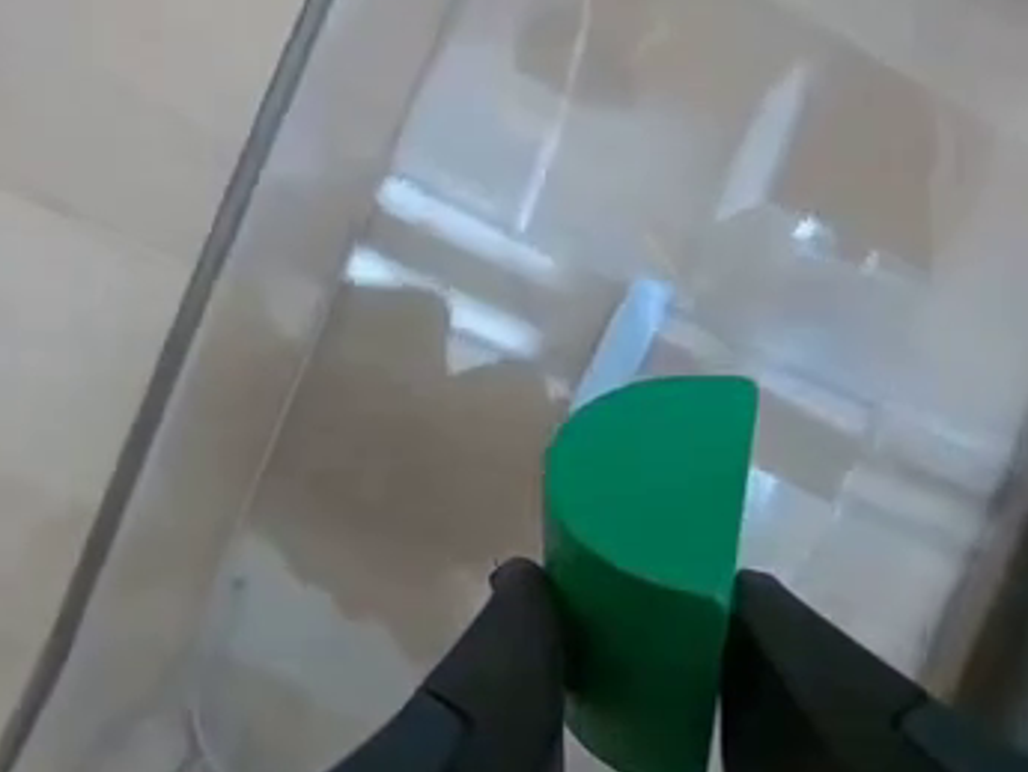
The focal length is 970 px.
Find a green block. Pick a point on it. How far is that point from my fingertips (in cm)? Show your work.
Where the fingertips would meet: pixel (650, 603), depth ≈ 10.9 cm
Green block: pixel (648, 460), depth ≈ 10.7 cm
Ahead = object depth − fingertip depth = 10.7 − 10.9 = -0.2 cm
Right of the fingertips ≈ 0.0 cm
Down from the fingertips ≈ -1.6 cm
Straight-line distance = √(ahead² + right² + down²) = √((-0.2)² + 0.0² + (-1.6)²) = 1.6 cm
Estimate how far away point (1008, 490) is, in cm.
21.0
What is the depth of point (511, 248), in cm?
18.4
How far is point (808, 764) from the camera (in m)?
0.071
